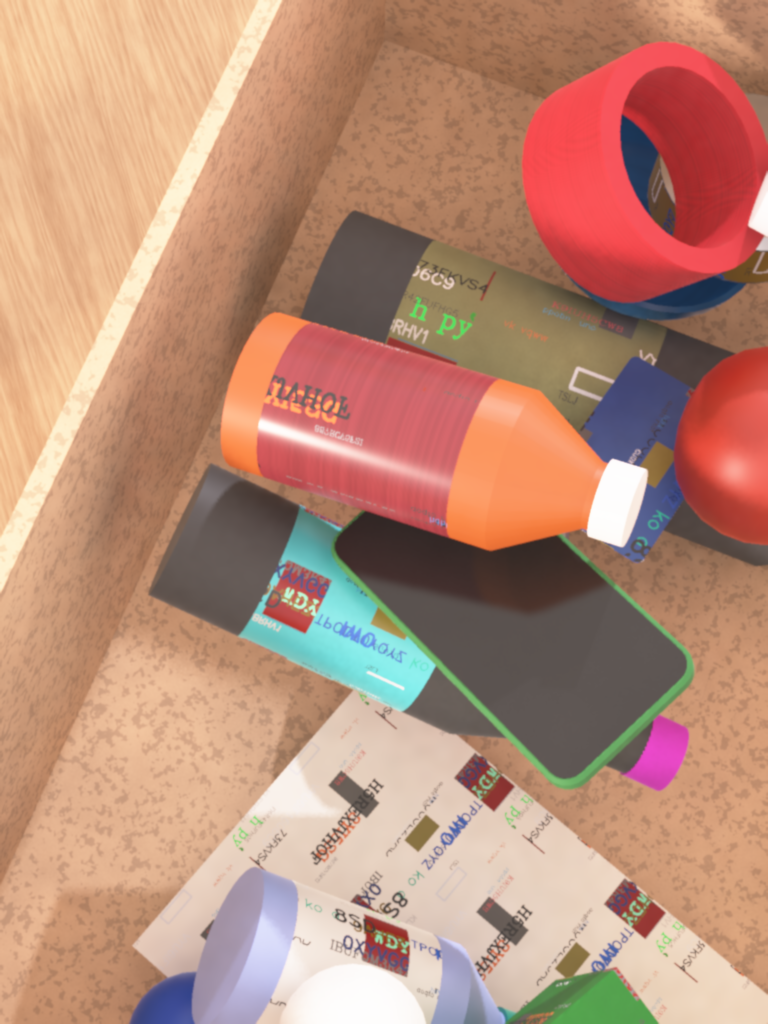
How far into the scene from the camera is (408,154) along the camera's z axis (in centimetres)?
95.8

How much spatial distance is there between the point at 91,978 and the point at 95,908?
3.1 cm

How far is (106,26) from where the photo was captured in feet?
3.210

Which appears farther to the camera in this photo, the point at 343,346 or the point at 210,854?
the point at 210,854

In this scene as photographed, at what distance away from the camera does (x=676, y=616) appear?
89.3cm

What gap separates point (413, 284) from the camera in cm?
84.3

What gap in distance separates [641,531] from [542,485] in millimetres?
129

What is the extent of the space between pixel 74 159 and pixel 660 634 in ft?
1.407

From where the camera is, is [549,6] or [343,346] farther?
[549,6]

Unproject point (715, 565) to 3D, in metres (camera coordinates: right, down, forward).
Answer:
(0.158, 0.026, 0.900)

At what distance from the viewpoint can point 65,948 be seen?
844 mm

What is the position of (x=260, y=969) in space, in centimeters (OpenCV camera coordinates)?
(-4.7, 17.6, 72.4)

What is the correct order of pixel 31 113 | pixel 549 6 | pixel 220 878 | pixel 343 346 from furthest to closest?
pixel 31 113 > pixel 549 6 > pixel 220 878 > pixel 343 346

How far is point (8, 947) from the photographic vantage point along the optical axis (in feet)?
2.769

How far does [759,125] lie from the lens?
2.580ft

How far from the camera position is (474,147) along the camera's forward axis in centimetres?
96.0

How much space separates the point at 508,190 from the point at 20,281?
24.9 cm
